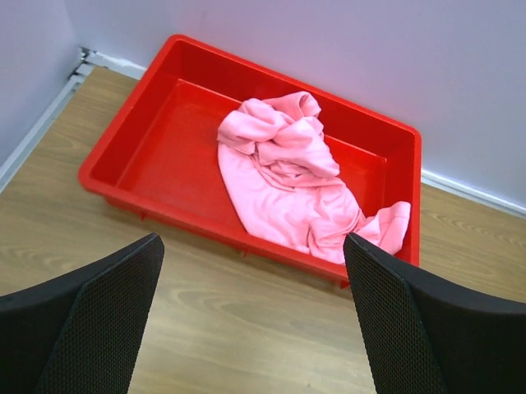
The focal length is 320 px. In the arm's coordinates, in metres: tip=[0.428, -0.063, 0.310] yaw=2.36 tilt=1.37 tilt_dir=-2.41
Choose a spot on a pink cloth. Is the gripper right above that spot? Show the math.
Pink cloth: pixel (280, 170)
Spot straight below the gripper: (201, 322)
Error right in the picture ≈ 0.097 m
Error up in the picture ≈ 0.215 m
Picture right, in the arm's axes = (cos(yaw), sin(yaw)) = (cos(2.36), sin(2.36)) = (-0.710, 0.704)
Picture up, in the arm's axes = (-sin(yaw), cos(yaw)) = (-0.704, -0.710)
Move = error right × picture right + error up × picture up = 0.097 × (-0.710, 0.704) + 0.215 × (-0.704, -0.710) = (-0.220, -0.084) m
New position = tip + move = (0.428, -0.063) + (-0.220, -0.084) = (0.208, -0.147) m
Distance to move = √((-0.220)² + (-0.084)²) = 0.235 m
Lined up (within 0.02 m)? 0.235 ≥ 0.02, so no
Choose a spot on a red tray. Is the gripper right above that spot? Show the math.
Red tray: pixel (152, 164)
Spot straight below the gripper: (201, 322)
Error right in the picture ≈ -0.090 m
Error up in the picture ≈ 0.217 m
Picture right, in the arm's axes = (cos(yaw), sin(yaw)) = (cos(2.36), sin(2.36)) = (-0.710, 0.704)
Picture up, in the arm's axes = (-sin(yaw), cos(yaw)) = (-0.704, -0.710)
Move = error right × picture right + error up × picture up = -0.090 × (-0.710, 0.704) + 0.217 × (-0.704, -0.710) = (-0.089, -0.217) m
New position = tip + move = (0.428, -0.063) + (-0.089, -0.217) = (0.339, -0.280) m
Distance to move = √((-0.089)² + (-0.217)²) = 0.235 m
Lined up (within 0.02 m)? 0.235 ≥ 0.02, so no
